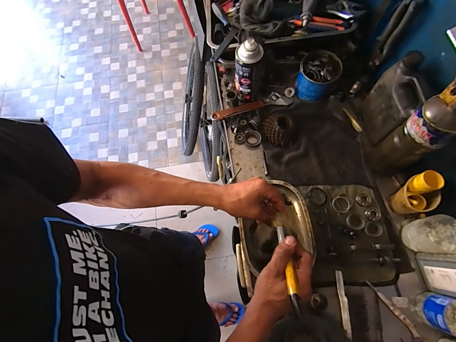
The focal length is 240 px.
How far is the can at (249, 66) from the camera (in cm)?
59.0
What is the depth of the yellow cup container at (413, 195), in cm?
50.9
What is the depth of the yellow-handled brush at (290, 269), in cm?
37.9
